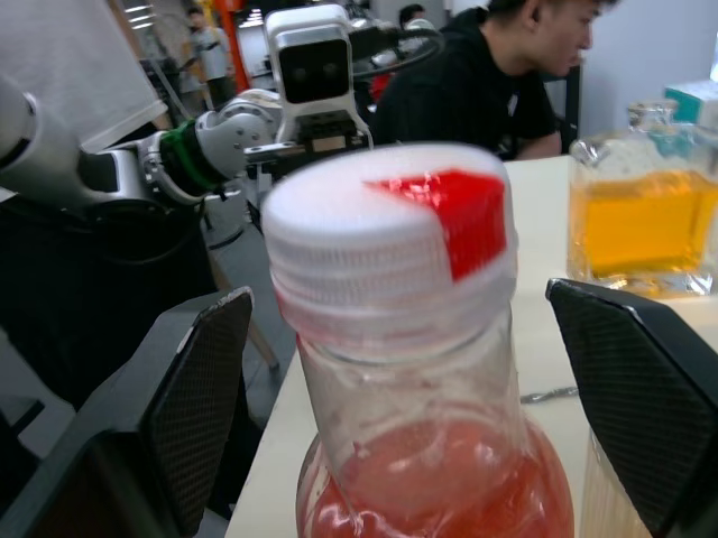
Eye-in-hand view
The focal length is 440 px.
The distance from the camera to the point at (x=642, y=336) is 69 mm.
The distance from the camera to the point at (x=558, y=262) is 399 mm.
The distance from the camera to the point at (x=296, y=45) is 226 mm.
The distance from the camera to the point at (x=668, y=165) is 288 mm.
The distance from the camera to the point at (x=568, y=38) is 880 mm.
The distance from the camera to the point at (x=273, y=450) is 262 mm.
